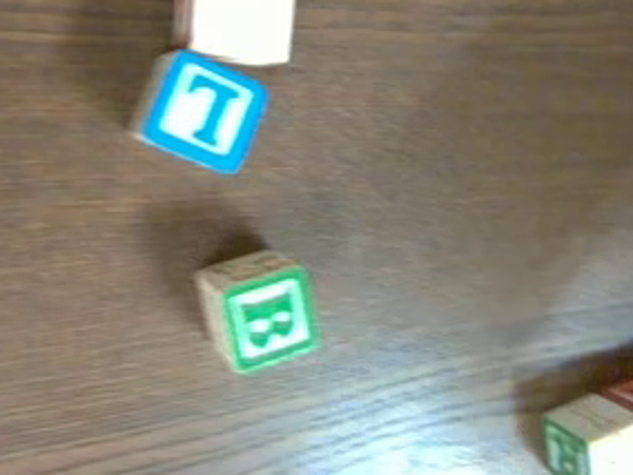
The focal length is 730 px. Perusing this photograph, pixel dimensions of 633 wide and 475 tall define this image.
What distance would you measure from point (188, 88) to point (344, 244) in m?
0.094

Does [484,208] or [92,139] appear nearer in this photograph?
[92,139]

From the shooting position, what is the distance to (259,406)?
0.280m

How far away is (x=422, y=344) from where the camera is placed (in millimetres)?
303

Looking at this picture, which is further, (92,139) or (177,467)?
(177,467)

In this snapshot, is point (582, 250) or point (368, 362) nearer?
point (368, 362)

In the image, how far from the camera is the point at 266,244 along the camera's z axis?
270mm

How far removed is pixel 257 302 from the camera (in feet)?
0.786

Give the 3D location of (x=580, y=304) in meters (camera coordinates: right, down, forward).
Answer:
(0.119, 0.030, 0.332)

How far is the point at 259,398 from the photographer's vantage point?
0.916ft

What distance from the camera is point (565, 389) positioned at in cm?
33.7

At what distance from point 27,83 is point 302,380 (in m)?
0.148

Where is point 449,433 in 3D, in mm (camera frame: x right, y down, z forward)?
(56, 84, 316)

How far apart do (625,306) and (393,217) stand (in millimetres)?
133

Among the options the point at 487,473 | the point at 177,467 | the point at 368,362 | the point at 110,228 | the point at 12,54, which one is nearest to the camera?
the point at 12,54

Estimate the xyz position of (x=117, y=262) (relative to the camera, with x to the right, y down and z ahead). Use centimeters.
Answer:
(-6.9, 0.8, 25.0)

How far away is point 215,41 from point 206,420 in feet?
0.456

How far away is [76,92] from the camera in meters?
0.236

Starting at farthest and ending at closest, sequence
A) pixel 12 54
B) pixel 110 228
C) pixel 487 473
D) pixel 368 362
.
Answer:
pixel 487 473, pixel 368 362, pixel 110 228, pixel 12 54

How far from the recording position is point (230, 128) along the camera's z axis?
0.225 m

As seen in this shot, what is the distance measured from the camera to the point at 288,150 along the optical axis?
0.267 meters

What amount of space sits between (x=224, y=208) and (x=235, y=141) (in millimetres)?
41

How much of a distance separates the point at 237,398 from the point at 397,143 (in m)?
0.115
